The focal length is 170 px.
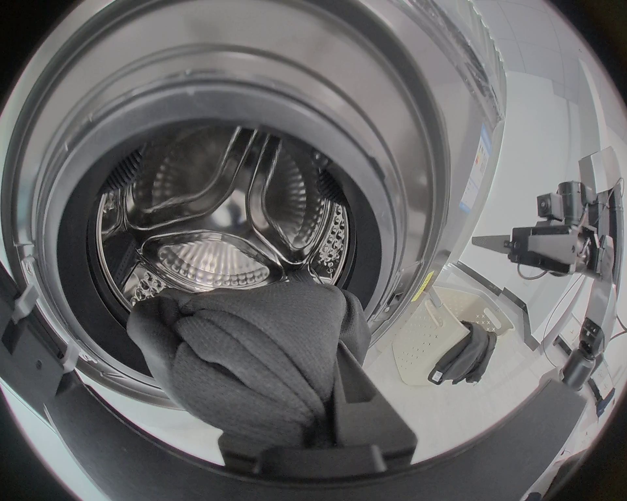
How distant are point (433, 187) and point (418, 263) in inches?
3.75

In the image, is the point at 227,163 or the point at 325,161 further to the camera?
the point at 227,163

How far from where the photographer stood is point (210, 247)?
0.377 metres

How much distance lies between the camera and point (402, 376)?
50.6cm

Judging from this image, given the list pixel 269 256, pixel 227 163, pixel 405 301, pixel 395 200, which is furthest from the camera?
pixel 269 256

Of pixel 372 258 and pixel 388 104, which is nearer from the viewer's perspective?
pixel 388 104

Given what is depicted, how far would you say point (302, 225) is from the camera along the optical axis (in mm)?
456

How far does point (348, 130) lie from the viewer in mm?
81

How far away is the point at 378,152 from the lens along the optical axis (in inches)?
3.79

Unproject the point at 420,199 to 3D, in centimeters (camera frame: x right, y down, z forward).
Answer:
(9.5, -4.5, 13.2)

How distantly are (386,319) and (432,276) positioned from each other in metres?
0.095

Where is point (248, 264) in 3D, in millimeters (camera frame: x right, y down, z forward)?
(-175, 39, 444)

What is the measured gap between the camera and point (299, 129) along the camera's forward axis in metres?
0.071

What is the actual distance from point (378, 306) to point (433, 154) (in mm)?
172

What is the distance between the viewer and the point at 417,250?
6.78 inches

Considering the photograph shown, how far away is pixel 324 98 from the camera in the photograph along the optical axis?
0.069m

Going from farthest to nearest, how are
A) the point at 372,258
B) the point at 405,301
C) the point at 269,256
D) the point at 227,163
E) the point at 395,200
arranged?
the point at 269,256 > the point at 227,163 > the point at 405,301 > the point at 372,258 > the point at 395,200

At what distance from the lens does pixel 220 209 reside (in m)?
0.326

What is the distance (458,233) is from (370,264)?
0.154 metres

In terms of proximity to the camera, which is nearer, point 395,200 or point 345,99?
point 345,99

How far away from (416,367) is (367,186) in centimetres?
65.5

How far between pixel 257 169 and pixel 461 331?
644 mm

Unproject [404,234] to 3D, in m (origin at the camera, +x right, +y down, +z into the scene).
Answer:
(0.088, -0.015, 0.151)
